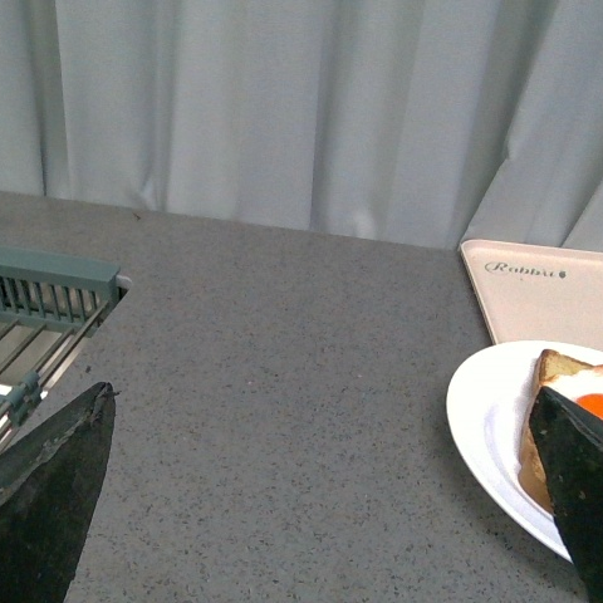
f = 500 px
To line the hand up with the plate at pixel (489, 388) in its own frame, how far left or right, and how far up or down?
16.9 cm right, then 19.2 cm down

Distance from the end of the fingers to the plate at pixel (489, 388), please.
Roughly 35.4 cm

